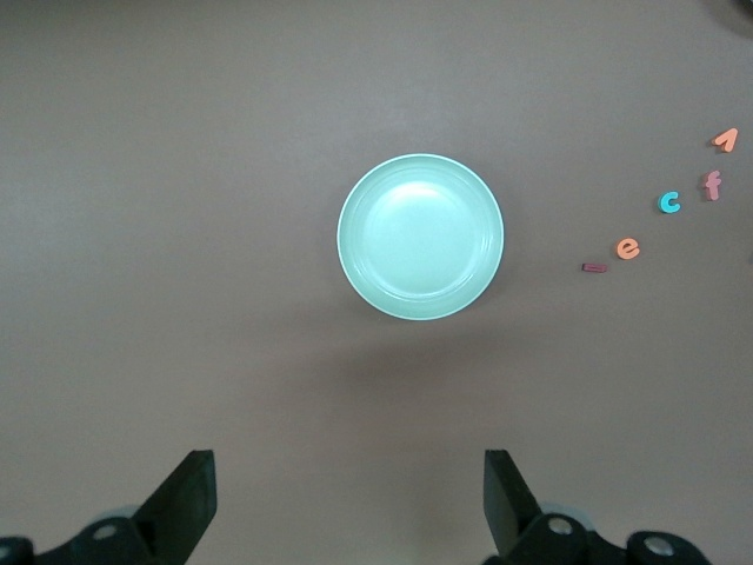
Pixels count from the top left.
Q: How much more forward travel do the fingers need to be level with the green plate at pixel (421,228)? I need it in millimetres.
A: 403 millimetres
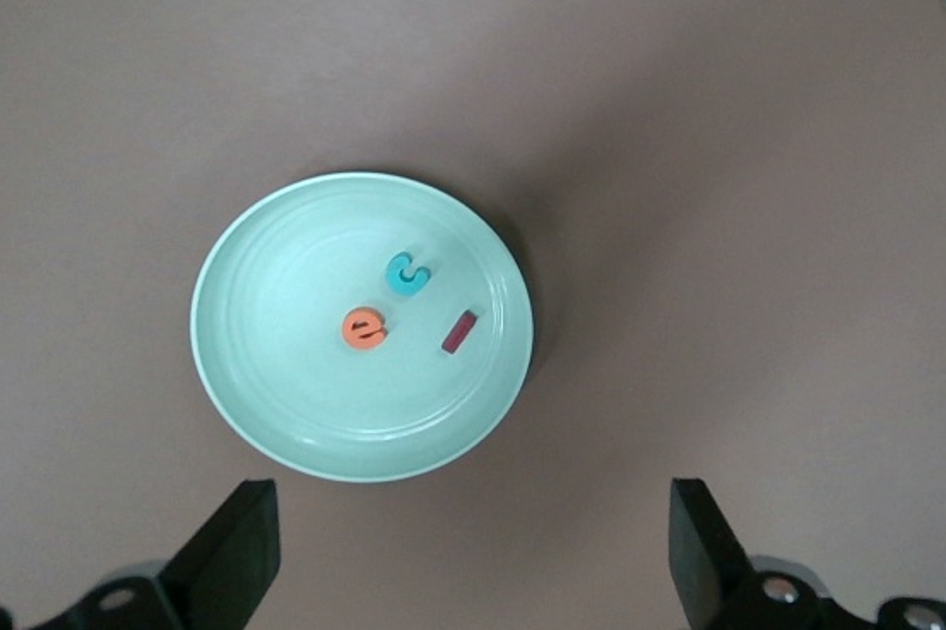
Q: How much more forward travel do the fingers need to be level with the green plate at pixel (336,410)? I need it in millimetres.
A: 248 millimetres
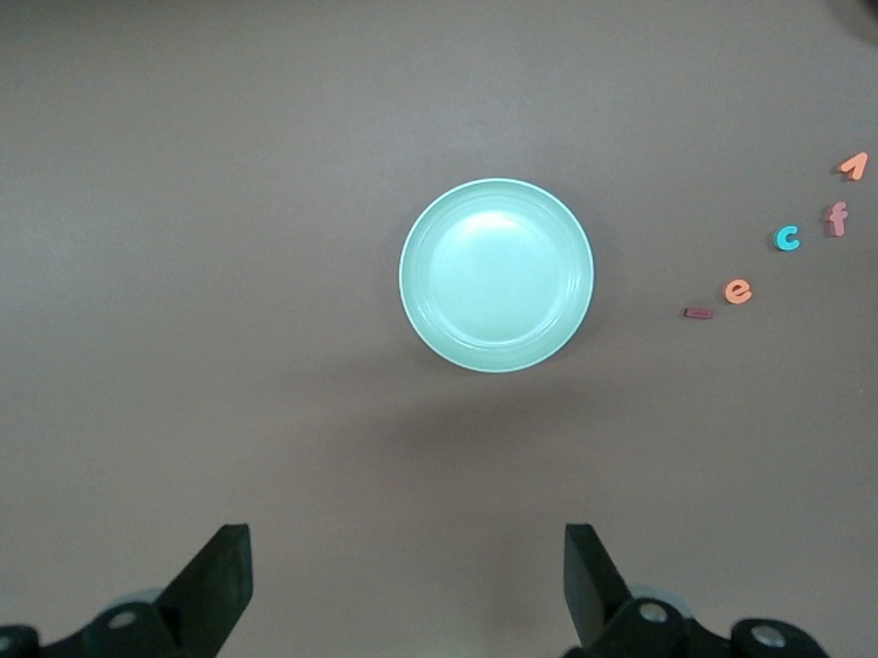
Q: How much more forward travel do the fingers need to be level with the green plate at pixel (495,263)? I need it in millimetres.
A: 403 millimetres
